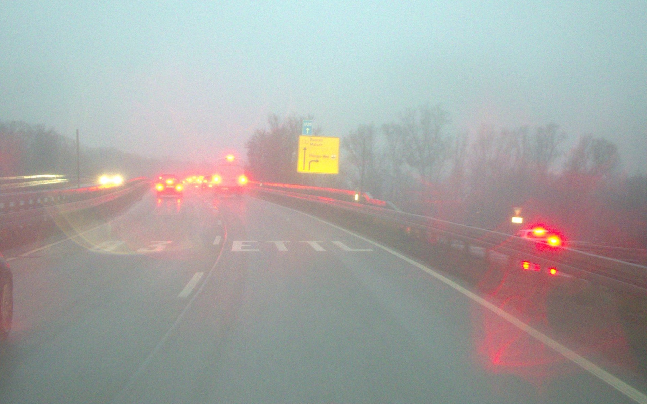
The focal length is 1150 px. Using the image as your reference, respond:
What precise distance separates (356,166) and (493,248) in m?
12.0

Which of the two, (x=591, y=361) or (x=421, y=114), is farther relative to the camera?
(x=421, y=114)

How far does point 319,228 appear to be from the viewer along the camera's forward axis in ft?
228

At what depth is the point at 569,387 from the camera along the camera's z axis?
28.2ft

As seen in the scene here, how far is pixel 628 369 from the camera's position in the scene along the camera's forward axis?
909 cm

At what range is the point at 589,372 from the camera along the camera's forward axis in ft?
30.9

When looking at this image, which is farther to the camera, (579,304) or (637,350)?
(579,304)

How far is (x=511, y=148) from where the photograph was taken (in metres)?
75.2

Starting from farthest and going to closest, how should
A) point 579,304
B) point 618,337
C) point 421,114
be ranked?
point 421,114 → point 579,304 → point 618,337

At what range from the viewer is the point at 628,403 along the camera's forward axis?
26.8 feet

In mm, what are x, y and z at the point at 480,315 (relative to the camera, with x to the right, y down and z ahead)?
(1867, 1373, 13512)

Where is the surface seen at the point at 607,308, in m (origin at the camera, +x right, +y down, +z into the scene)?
(3.44, 1.33, 13.86)

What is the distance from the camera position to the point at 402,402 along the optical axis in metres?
7.85

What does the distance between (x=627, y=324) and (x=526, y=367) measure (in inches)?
127

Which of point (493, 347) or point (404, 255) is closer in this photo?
point (493, 347)

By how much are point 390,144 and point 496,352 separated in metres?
59.2

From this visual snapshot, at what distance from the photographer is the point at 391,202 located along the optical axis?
6938 cm

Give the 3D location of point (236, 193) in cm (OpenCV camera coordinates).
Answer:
(-507, -28, 6924)

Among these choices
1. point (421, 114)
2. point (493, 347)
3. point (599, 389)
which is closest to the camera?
point (599, 389)

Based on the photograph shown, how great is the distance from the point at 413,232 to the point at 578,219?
39.9 ft

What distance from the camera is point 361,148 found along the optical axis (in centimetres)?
6942

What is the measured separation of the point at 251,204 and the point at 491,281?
174ft

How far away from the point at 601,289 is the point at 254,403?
25.4 ft
